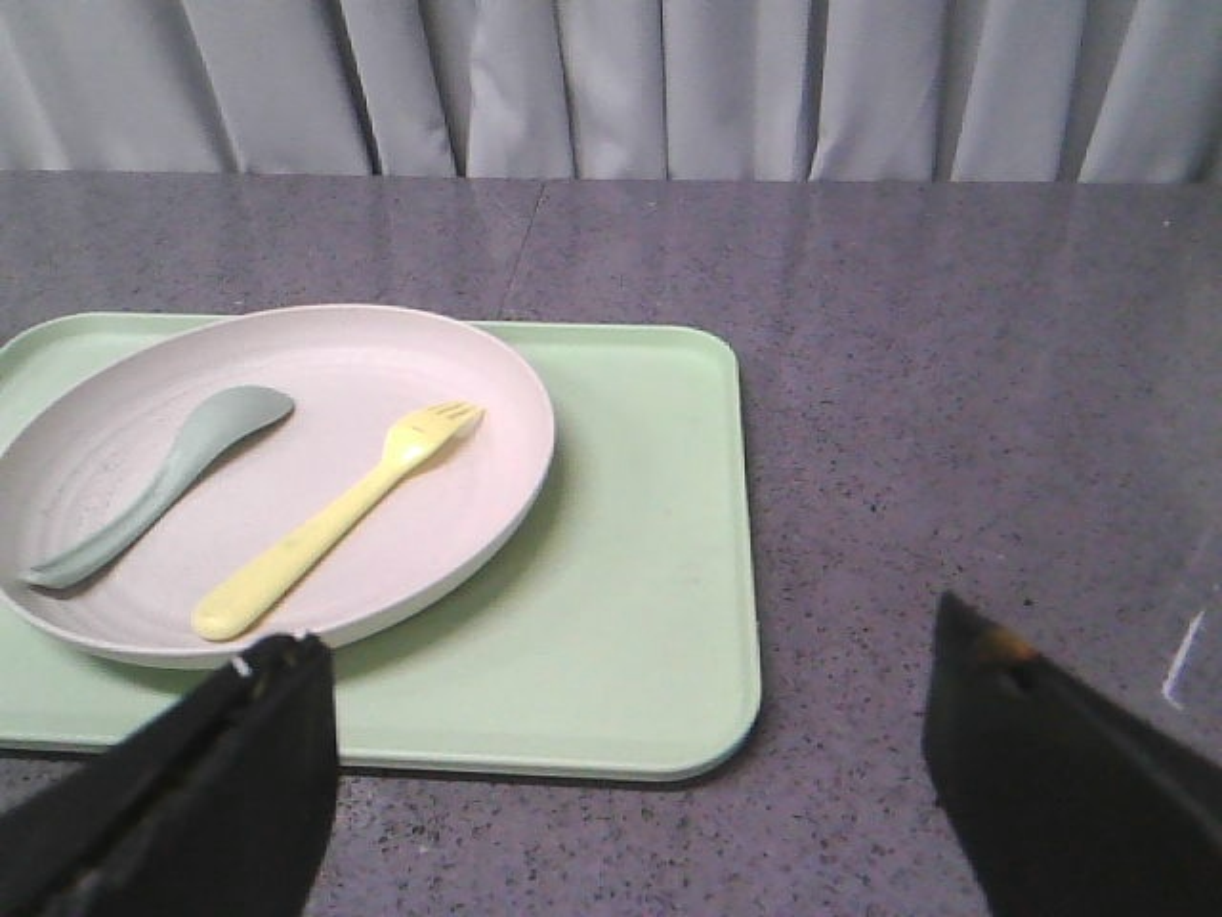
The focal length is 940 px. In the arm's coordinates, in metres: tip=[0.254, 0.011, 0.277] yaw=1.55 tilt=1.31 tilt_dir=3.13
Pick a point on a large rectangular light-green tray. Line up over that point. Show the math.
Large rectangular light-green tray: at (596, 654)
Where the gripper would land: below the image
Error right in the image ~ -0.016 m
Error up in the image ~ 0.151 m
Image right, in the arm's axes = (cos(yaw), sin(yaw)) = (cos(1.55), sin(1.55)) = (0.021, 1.000)
Image up, in the arm's axes = (-sin(yaw), cos(yaw)) = (-1.000, 0.021)
Move = error right * image right + error up * image up = -0.016 * (0.021, 1.000) + 0.151 * (-1.000, 0.021) = (-0.151, -0.013) m
Target = tip + move = (0.254, 0.011) + (-0.151, -0.013) = (0.103, -0.002) m
Distance to move = sqrt((-0.151)**2 + (-0.013)**2) = 0.152 m
Already lined up (within 0.02 m)? 0.152 >= 0.02, so no
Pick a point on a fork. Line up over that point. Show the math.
Fork: at (417, 434)
Where the gripper would land: below the image
Error right in the image ~ -0.096 m
Error up in the image ~ 0.264 m
Image right, in the arm's axes = (cos(yaw), sin(yaw)) = (cos(1.55), sin(1.55)) = (0.021, 1.000)
Image up, in the arm's axes = (-sin(yaw), cos(yaw)) = (-1.000, 0.021)
Move = error right * image right + error up * image up = -0.096 * (0.021, 1.000) + 0.264 * (-1.000, 0.021) = (-0.266, -0.090) m
Target = tip + move = (0.254, 0.011) + (-0.266, -0.090) = (-0.012, -0.079) m
Distance to move = sqrt((-0.266)**2 + (-0.090)**2) = 0.281 m
Already lined up (within 0.02 m)? 0.281 >= 0.02, so no
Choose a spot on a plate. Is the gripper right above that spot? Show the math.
Plate: at (358, 363)
Where the gripper would land: below the image
Error right in the image ~ -0.136 m
Error up in the image ~ 0.327 m
Image right, in the arm's axes = (cos(yaw), sin(yaw)) = (cos(1.55), sin(1.55)) = (0.021, 1.000)
Image up, in the arm's axes = (-sin(yaw), cos(yaw)) = (-1.000, 0.021)
Move = error right * image right + error up * image up = -0.136 * (0.021, 1.000) + 0.327 * (-1.000, 0.021) = (-0.330, -0.129) m
Target = tip + move = (0.254, 0.011) + (-0.330, -0.129) = (-0.076, -0.118) m
Distance to move = sqrt((-0.330)**2 + (-0.129)**2) = 0.354 m
Lined up (within 0.02 m)? 0.354 >= 0.02, so no
